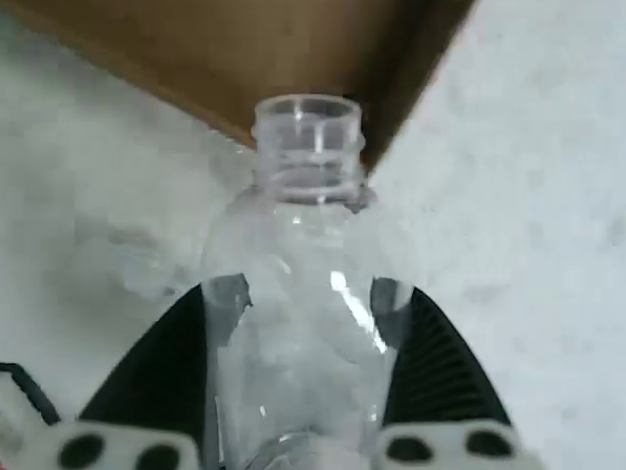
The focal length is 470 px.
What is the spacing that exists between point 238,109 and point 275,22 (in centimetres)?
3.7

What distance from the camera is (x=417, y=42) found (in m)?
0.18

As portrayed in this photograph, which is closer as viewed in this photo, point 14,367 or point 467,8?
point 467,8

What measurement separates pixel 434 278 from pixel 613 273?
8.4 centimetres

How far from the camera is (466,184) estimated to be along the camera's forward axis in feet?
0.69

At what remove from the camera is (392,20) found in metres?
0.19

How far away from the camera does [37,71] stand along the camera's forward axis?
20.6 centimetres

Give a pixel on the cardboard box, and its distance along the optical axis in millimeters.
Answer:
(237, 48), 196 millimeters

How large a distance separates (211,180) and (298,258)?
0.11 meters

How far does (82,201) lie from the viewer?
228 millimetres

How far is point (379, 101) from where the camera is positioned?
0.20m

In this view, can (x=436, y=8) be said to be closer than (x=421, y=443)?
No

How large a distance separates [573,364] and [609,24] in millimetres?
162

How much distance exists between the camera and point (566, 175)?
207mm

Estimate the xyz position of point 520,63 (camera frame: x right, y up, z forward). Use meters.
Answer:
(0.084, 0.070, 0.192)

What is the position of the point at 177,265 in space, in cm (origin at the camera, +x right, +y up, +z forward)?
(-6.8, -1.5, 23.7)

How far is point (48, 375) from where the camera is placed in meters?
0.27

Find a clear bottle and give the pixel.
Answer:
(307, 227)

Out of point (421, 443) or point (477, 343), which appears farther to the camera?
point (477, 343)
